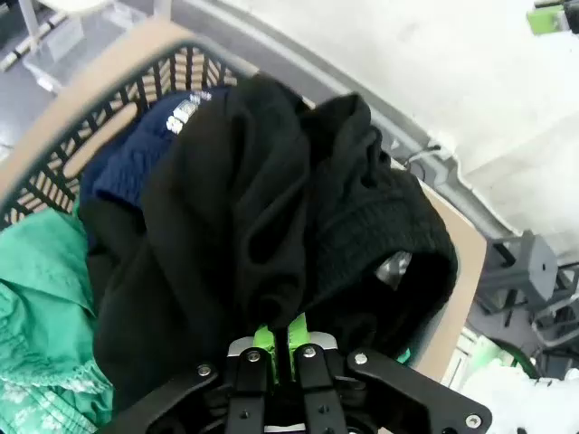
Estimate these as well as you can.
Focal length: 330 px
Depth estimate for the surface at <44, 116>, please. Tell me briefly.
29.4 cm from the camera.
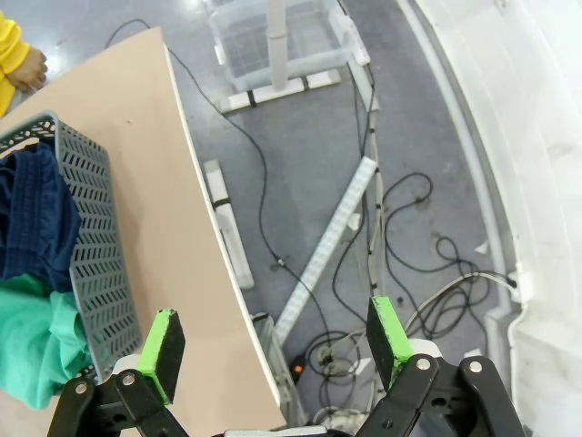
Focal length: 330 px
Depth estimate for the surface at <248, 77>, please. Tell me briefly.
116.6 cm from the camera.
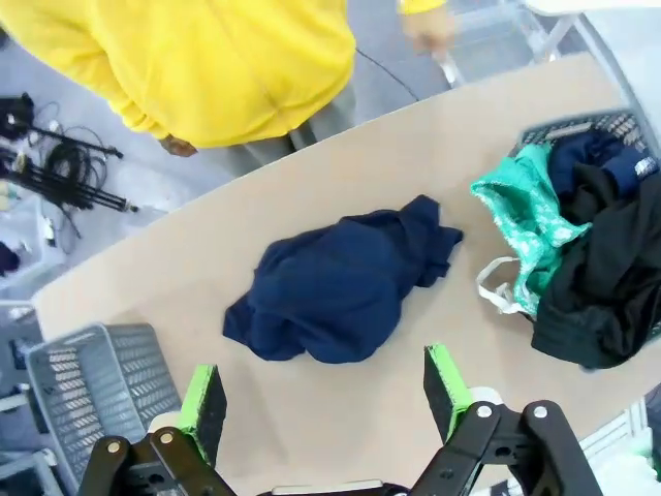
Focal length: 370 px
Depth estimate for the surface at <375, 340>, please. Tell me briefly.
44.6 cm from the camera.
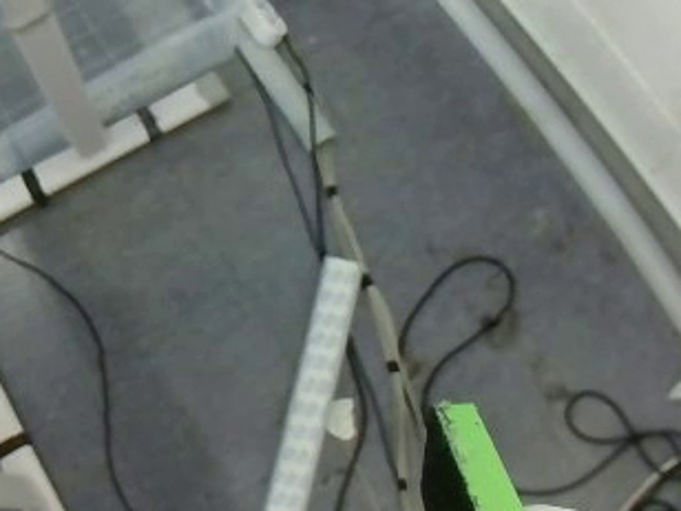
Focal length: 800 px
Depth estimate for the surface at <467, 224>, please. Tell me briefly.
133.1 cm from the camera.
